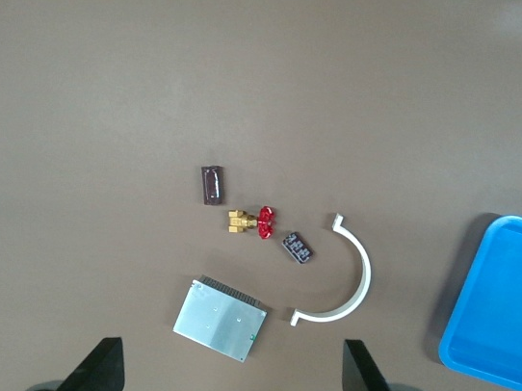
The metal box width? Tell me briefly. 13 centimetres wide.
Report the depth value at the metal box. Tell me briefly. About 61 centimetres from the camera.
